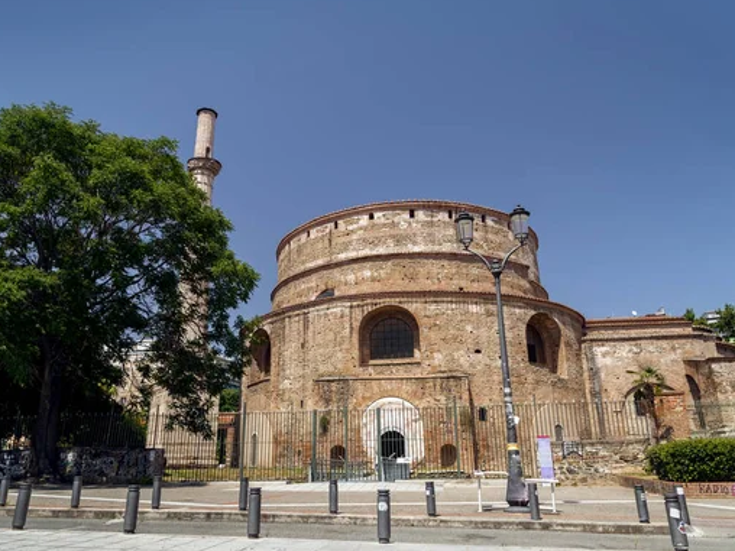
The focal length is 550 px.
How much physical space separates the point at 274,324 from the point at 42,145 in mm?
14700

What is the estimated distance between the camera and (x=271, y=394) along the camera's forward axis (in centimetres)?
2757

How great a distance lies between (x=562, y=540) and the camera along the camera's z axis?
8389 mm

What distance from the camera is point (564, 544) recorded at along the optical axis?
26.1ft

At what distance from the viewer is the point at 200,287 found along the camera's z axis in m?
19.7

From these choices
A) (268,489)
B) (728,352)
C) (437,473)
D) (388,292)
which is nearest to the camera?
(268,489)

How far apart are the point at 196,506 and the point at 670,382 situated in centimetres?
2738

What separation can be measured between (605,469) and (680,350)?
16865 millimetres

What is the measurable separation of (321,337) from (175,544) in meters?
18.9

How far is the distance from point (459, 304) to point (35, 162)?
1799 cm

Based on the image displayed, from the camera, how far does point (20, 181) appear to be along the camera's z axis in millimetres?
16224

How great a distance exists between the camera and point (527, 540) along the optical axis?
8.36m

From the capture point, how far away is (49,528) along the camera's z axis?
9.26 m

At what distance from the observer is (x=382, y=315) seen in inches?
1053

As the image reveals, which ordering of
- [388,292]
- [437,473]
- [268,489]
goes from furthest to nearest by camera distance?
[388,292] > [437,473] > [268,489]

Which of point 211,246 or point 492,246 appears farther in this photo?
point 492,246

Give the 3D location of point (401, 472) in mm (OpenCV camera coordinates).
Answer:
(1207, 7015, 19545)

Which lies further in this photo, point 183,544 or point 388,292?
point 388,292

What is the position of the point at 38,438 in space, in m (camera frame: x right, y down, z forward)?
(-10.32, 5.13, 16.97)

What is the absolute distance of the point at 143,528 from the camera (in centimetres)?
930

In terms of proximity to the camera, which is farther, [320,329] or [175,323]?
[320,329]

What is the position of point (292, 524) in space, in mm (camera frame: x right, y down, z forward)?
(-1348, 4499, 9865)

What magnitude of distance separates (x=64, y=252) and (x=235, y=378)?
22.7ft
